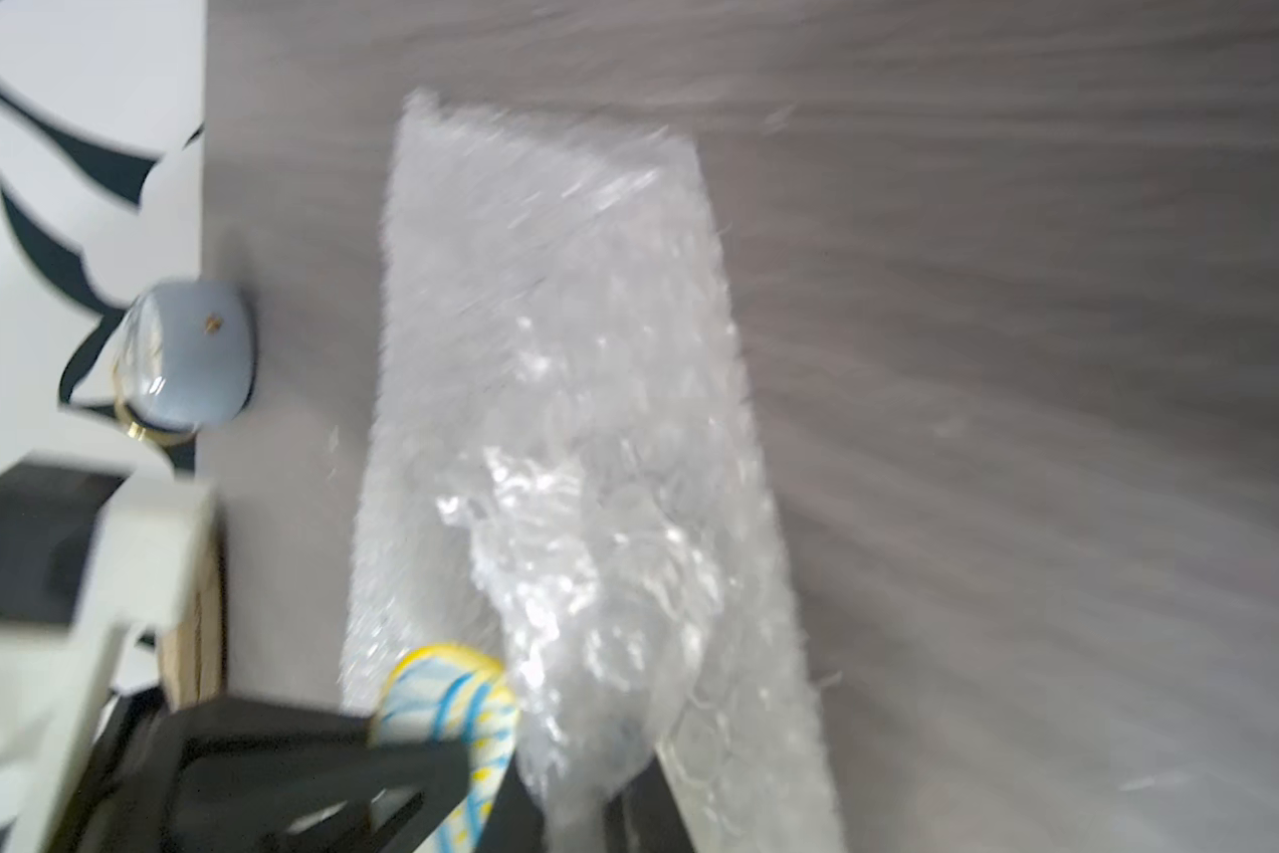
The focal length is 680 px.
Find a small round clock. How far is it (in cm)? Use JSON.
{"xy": [185, 359], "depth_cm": 39.8}
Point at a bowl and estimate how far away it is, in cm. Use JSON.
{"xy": [442, 694], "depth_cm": 21.4}
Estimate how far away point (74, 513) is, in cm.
15.2
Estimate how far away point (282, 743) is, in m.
0.194
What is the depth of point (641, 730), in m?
0.084
